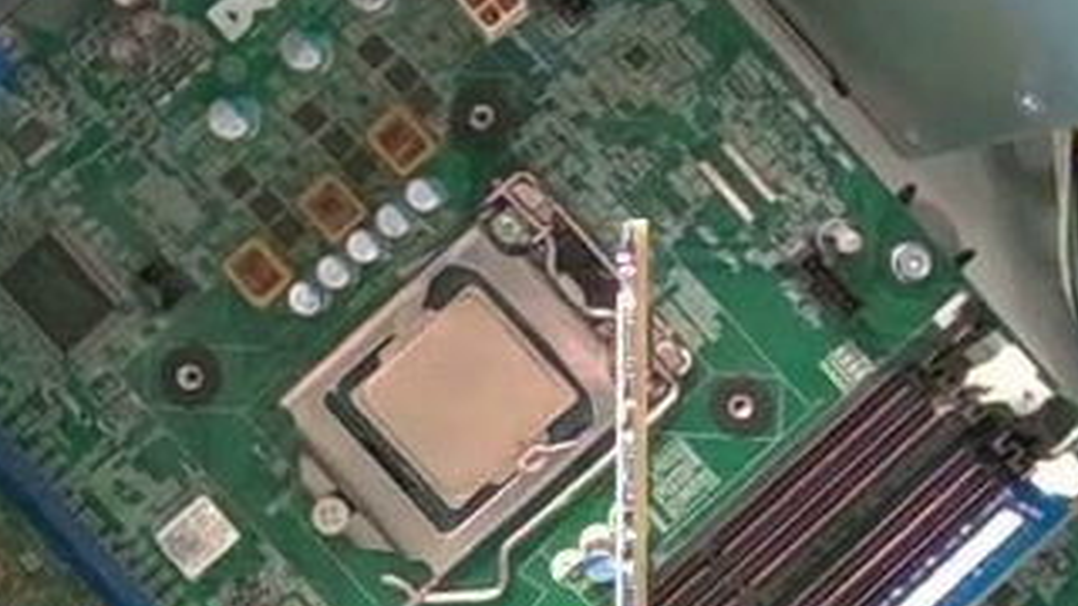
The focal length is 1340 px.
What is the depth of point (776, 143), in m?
0.261
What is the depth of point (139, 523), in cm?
25.7
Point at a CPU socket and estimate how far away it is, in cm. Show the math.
Location: (463, 409)
Edge pixels: (356, 503), (576, 305)
Size in pixels = sqrt((576 - 356)**2 + (503 - 305)**2) = 296 px
Physical size ~ 5.6 cm
Depth = focal length * physical size / size in pixels = 1340 * 5.6 / 296 = 25.4 cm
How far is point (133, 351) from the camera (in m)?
0.257
